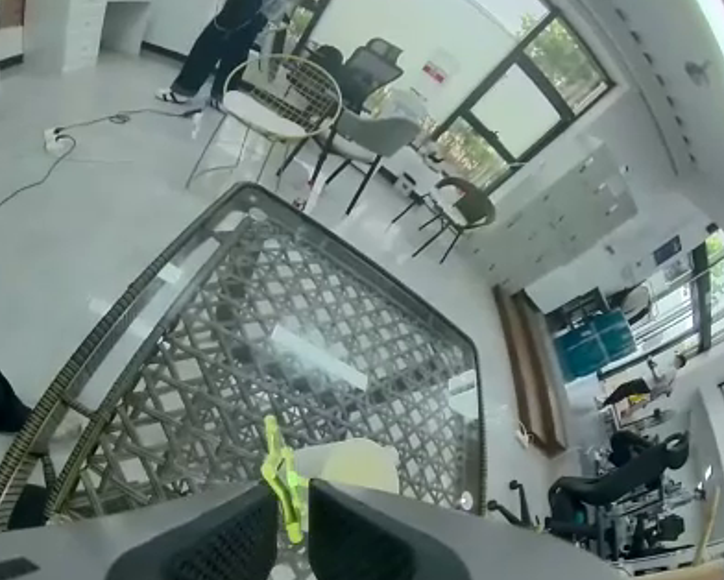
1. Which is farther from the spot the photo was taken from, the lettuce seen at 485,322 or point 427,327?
The camera can't see the lettuce from here.
2. Give an estimate of the distance between point 191,161 and point 152,113.
0.671 meters.
